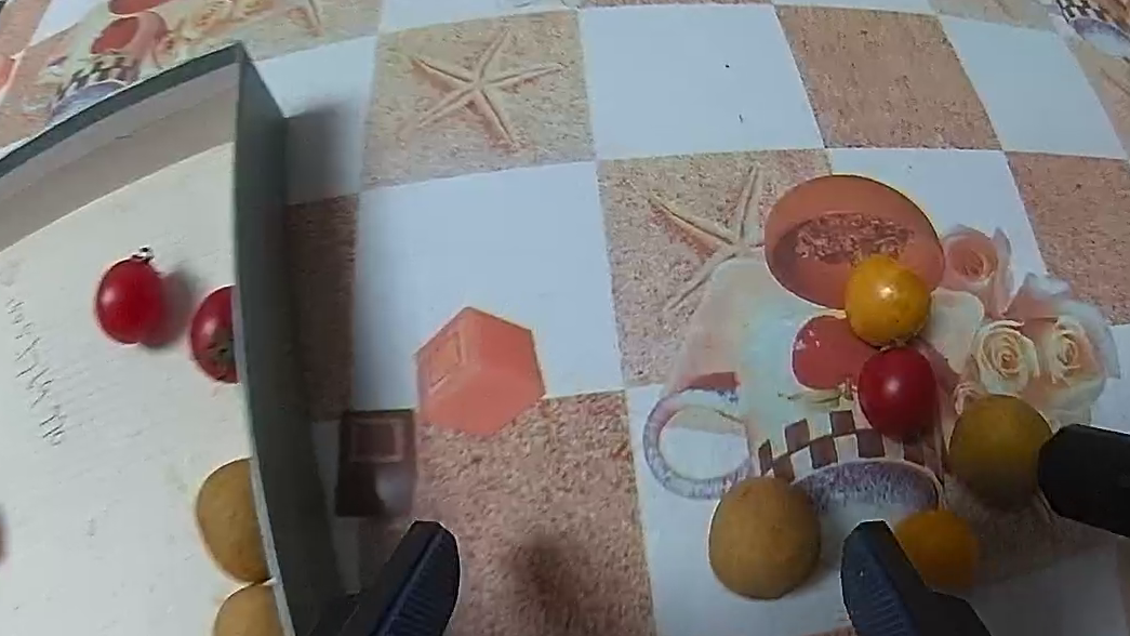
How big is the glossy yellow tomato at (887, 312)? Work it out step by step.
Actual span: about 2.1 cm
Edge pixels: (887, 256), (887, 344)
Apparent span = 344 - 256 = 88 px
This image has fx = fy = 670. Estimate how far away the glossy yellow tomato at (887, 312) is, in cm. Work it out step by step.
Depth = focal length * actual span / apparent span = 670 * 2.1 / 88 = 16.0 cm
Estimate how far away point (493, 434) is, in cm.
15.1
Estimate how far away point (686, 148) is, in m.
0.180
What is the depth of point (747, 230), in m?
0.173
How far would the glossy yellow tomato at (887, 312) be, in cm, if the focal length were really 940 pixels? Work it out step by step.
Depth = focal length * actual span / apparent span = 940 * 2.1 / 88 = 22.4 cm
